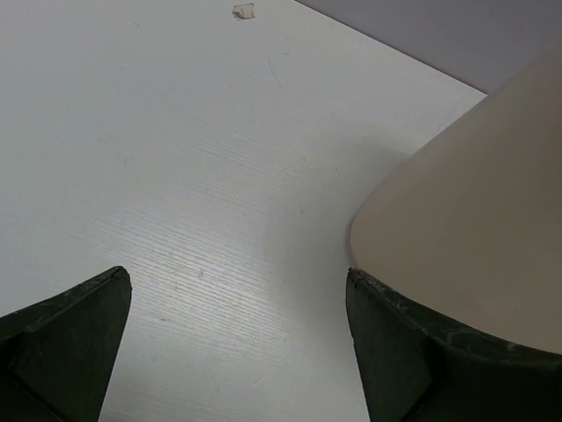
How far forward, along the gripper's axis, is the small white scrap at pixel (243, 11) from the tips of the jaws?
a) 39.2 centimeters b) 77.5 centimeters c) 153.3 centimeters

a

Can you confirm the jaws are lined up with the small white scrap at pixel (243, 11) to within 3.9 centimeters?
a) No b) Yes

a

